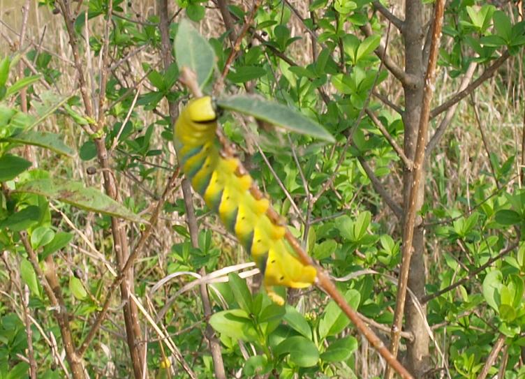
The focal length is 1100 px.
Which has the larger depth value, the elongated green leaf near [78, 197] or the diagonal branch near [471, 85]?
Answer:
the diagonal branch
What's the depth of the spot at [267, 233] in this frame, in cm?
Answer:
approximately 56.6 cm
Which one is deeper in the image, the brown branch near [469, 275] or the spot at [187, 32]?
Answer:
the brown branch near [469, 275]
